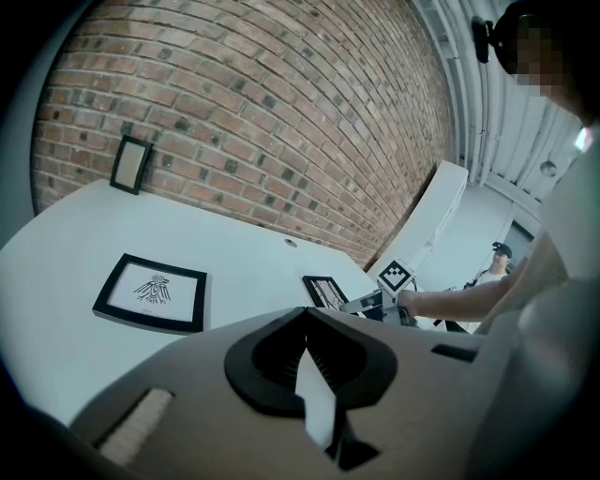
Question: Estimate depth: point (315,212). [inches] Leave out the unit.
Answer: 26.4

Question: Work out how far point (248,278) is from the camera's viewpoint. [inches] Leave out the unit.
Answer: 11.7

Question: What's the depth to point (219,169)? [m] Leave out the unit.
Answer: 0.390

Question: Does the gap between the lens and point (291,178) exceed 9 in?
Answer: yes

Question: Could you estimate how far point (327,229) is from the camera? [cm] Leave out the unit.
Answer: 77.8

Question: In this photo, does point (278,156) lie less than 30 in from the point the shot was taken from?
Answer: yes

